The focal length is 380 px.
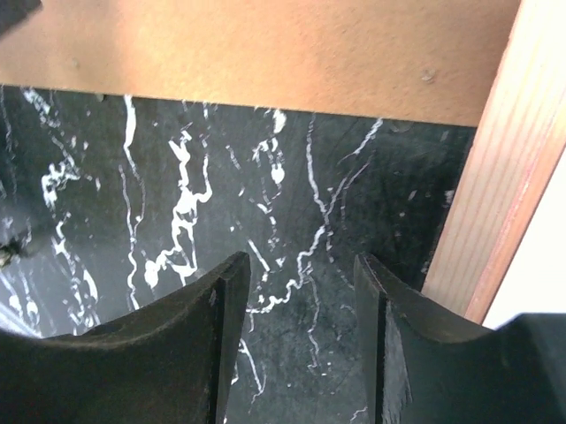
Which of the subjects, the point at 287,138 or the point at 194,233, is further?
the point at 194,233

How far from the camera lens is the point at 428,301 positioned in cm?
9.0

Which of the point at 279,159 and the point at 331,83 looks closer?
the point at 331,83

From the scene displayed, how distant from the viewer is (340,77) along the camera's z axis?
0.125 meters

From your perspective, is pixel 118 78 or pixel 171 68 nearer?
pixel 171 68

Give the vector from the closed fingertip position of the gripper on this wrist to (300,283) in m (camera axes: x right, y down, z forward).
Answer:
(0.001, 0.013, 0.026)

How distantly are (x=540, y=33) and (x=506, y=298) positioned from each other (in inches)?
3.04

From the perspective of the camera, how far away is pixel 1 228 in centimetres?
37.2

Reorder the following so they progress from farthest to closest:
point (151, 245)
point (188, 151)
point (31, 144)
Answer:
point (31, 144), point (151, 245), point (188, 151)

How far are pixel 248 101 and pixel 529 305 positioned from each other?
122mm

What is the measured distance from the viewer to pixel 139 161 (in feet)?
0.695

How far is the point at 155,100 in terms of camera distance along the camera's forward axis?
187 millimetres

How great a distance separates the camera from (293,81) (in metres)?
0.136

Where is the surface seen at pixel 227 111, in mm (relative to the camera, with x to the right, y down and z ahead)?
(-22, -42, 163)

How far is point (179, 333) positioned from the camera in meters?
0.079

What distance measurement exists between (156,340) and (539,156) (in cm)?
9.8

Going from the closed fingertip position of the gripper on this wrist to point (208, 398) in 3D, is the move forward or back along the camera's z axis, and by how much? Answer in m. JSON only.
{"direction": "back", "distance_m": 0.052}

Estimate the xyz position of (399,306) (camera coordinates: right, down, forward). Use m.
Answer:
(0.027, 0.022, 0.087)

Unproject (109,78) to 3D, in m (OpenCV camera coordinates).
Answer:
(-0.085, -0.066, 0.197)

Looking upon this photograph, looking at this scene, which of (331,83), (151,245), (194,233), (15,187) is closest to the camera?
(331,83)

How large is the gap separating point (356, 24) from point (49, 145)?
0.227 meters

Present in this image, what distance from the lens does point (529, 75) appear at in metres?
0.088

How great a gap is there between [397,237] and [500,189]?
4.4 cm

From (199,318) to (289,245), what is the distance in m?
0.084

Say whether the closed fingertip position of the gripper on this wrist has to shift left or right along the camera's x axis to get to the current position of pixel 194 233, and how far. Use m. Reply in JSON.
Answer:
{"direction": "left", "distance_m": 0.053}

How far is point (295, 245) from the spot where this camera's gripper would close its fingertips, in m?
0.019

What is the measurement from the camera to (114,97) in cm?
20.3
